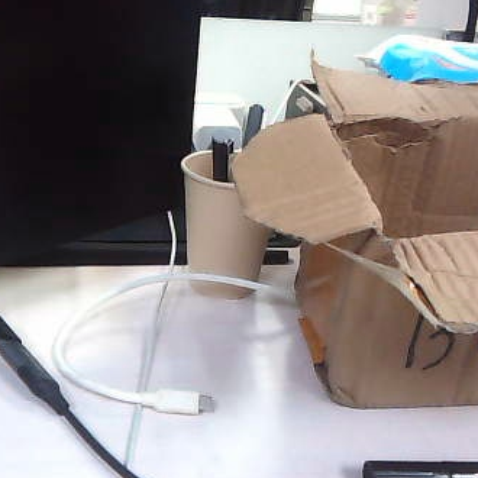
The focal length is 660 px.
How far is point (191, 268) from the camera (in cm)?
49.1
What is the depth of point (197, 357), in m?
0.41
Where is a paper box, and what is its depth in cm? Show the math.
Pixel: (459, 216)
Edges: (433, 84), (433, 404)
Apparent size = 404 - 84 = 320 px
Physical size ≈ 19.3 cm
Depth = focal length * physical size / apparent size = 660 * 19.3 / 320 = 39.8 cm
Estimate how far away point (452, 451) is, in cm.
35.3
